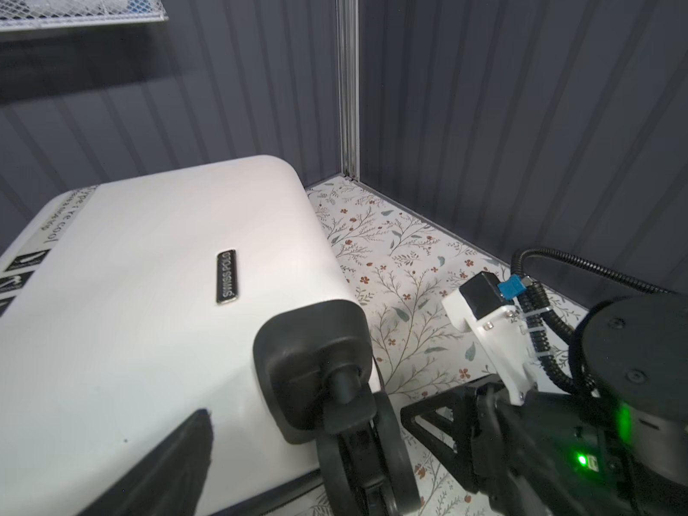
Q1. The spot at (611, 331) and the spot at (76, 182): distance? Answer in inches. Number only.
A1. 27.1

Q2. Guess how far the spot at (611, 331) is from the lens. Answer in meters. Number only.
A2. 0.141

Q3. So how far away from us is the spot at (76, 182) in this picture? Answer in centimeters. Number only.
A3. 48.7

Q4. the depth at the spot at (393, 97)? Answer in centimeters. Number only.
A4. 64.2

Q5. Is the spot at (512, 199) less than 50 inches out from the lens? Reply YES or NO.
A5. YES.

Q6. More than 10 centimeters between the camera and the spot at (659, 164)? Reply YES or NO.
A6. YES.

